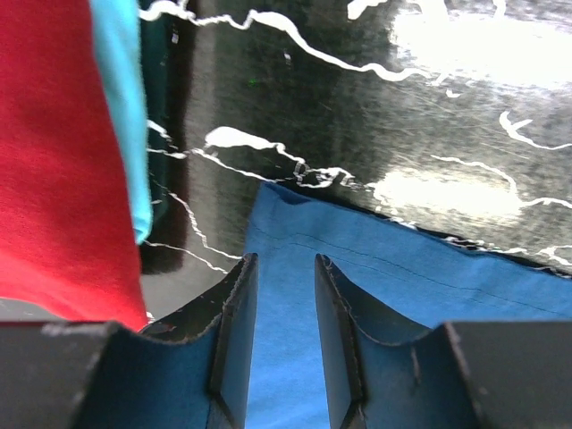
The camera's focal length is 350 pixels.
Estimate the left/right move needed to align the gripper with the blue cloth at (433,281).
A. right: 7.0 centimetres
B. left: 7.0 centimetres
A

